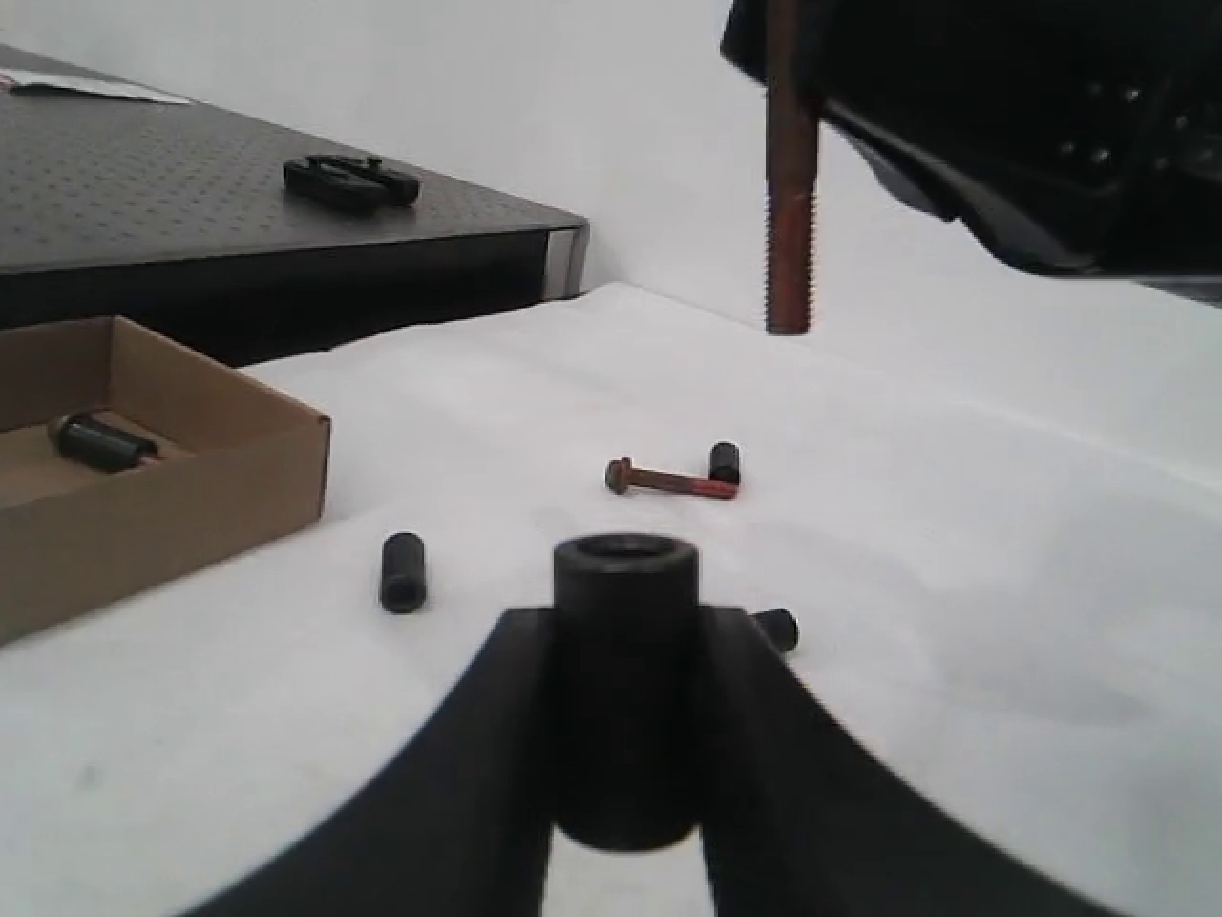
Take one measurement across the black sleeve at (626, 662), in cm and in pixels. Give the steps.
True span: about 3.6 cm
Edge pixels: (626, 533), (626, 851)
Span in the image = 851 - 533 = 318 px
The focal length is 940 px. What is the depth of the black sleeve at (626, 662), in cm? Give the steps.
Depth = focal length * true span / span in the image = 940 * 3.6 / 318 = 10.6 cm
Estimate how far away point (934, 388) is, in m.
0.799
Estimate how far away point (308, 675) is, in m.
0.329
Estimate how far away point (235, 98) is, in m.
1.188
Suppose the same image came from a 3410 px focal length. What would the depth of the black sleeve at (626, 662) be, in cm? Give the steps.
Depth = focal length * true span / span in the image = 3410 * 3.6 / 318 = 38.6 cm
